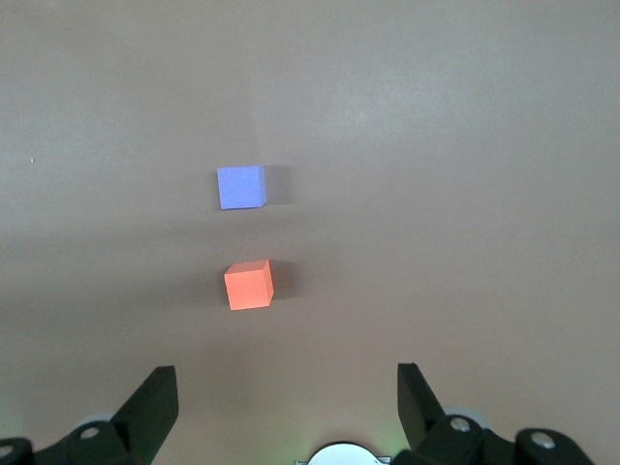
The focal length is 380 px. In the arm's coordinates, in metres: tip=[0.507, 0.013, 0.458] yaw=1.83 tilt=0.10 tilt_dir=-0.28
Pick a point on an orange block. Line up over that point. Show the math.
Orange block: pixel (248, 286)
Where the gripper would land: (316, 214)
Offset right in the image ≈ -0.105 m
Offset up in the image ≈ -0.100 m
Image right, in the arm's axes = (cos(yaw), sin(yaw)) = (cos(1.83), sin(1.83)) = (-0.256, 0.967)
Image up, in the arm's axes = (-sin(yaw), cos(yaw)) = (-0.967, -0.256)
Move = offset right × image right + offset up × image up = -0.105 × (-0.256, 0.967) + (-0.100) × (-0.967, -0.256) = (0.124, -0.076) m
New position = tip + move = (0.507, 0.013) + (0.124, -0.076) = (0.631, -0.063) m
Length of the move = √(0.124² + (-0.076)²) = 0.145 m
Lined up before the move (within 0.02 m)? 0.145 ≥ 0.02, so no
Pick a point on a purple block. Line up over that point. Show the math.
Purple block: pixel (240, 187)
Where the gripper would land: (316, 214)
Offset right in the image ≈ -0.110 m
Offset up in the image ≈ 0.051 m
Image right, in the arm's axes = (cos(yaw), sin(yaw)) = (cos(1.83), sin(1.83)) = (-0.256, 0.967)
Image up, in the arm's axes = (-sin(yaw), cos(yaw)) = (-0.967, -0.256)
Move = offset right × image right + offset up × image up = -0.110 × (-0.256, 0.967) + 0.051 × (-0.967, -0.256) = (-0.021, -0.119) m
New position = tip + move = (0.507, 0.013) + (-0.021, -0.119) = (0.486, -0.106) m
Length of the move = √((-0.021)² + (-0.119)²) = 0.121 m
Lined up before the move (within 0.02 m)? 0.121 ≥ 0.02, so no
